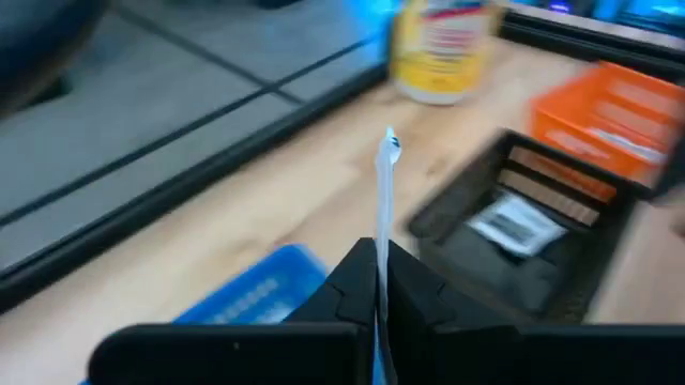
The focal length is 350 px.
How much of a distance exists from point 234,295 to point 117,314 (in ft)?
0.38

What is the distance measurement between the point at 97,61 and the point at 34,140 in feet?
3.20

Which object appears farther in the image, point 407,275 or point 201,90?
point 201,90

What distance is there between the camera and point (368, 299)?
0.220ft

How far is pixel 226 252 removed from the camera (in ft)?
0.93

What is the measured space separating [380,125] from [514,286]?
0.750 ft

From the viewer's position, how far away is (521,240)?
27.6 cm

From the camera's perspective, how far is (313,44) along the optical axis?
272.0 centimetres

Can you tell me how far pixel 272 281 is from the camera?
21.5cm

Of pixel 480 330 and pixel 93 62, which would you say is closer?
pixel 480 330

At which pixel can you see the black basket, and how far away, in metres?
(514,231), 0.283 metres

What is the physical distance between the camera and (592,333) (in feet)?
0.11

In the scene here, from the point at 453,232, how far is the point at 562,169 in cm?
10.3

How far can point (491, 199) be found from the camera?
314 mm

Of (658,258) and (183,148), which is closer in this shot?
(658,258)

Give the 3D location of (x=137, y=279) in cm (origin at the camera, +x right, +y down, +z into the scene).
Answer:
(-16.1, 6.5, 26.7)

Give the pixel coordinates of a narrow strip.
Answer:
(382,198)

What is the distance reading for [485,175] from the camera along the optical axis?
0.993 ft

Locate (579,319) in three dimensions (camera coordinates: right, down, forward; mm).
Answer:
(129, 68, 188)
